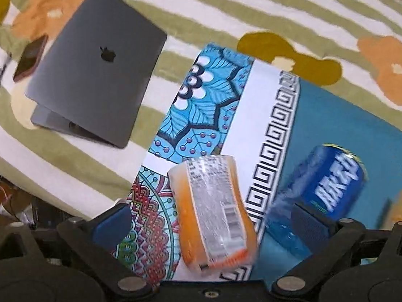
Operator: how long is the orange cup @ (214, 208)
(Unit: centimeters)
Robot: Estimated 8.4 centimetres.
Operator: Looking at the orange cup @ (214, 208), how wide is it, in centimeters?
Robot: Roughly 5.0 centimetres.
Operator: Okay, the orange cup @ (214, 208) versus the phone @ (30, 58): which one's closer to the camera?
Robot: Closer: the orange cup
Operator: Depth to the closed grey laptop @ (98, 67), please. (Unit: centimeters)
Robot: About 44.3 centimetres.
